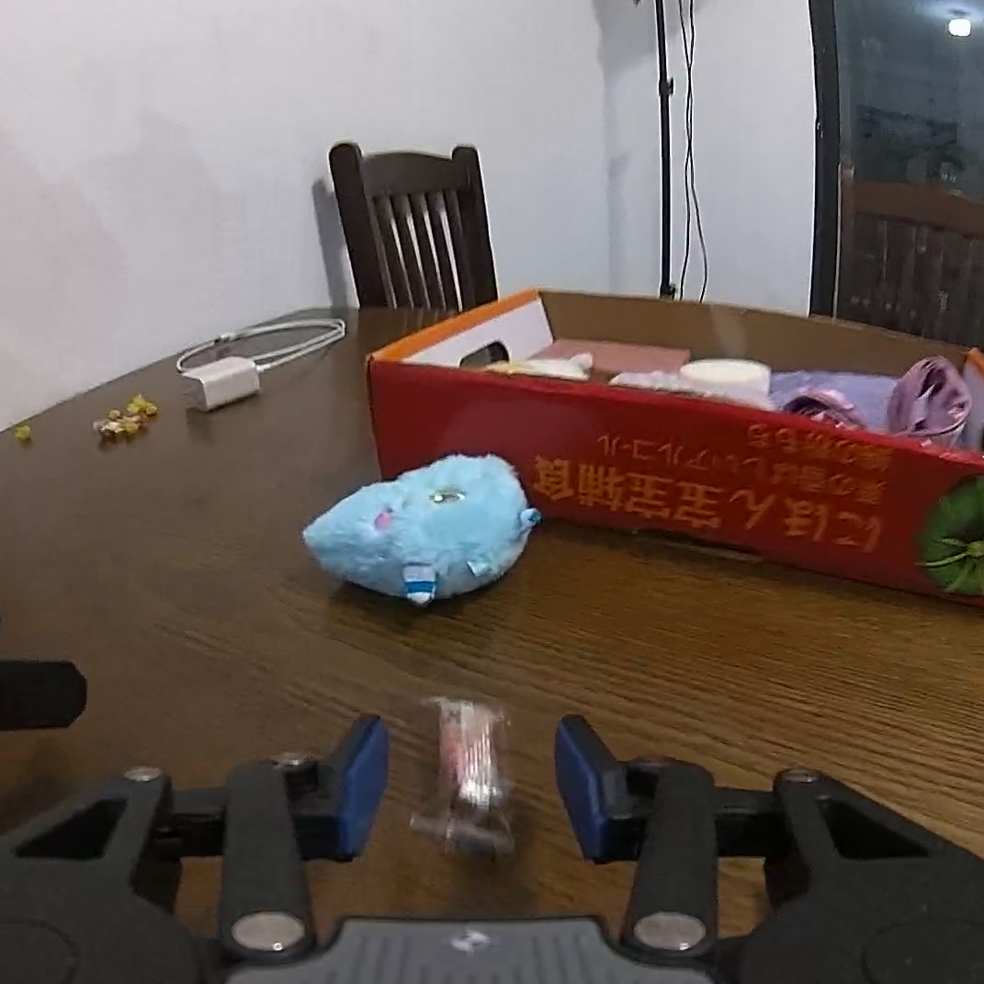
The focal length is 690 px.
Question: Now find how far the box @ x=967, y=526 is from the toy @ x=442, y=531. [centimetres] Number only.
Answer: 20.8

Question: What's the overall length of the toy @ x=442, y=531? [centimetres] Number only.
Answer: 8.2

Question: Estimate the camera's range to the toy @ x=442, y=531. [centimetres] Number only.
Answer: 24.3

